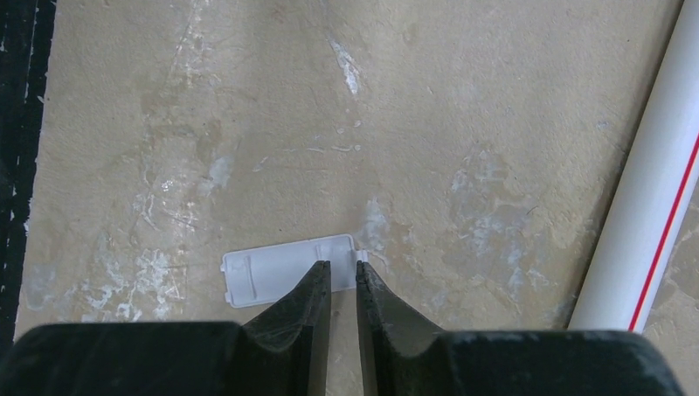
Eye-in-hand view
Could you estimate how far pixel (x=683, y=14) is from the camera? 16.3 cm
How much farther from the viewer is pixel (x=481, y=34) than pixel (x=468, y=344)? 13.3 cm
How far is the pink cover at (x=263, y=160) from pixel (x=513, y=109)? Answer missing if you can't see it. missing
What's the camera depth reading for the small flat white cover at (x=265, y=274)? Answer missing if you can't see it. 16.1 cm
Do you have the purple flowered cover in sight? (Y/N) N
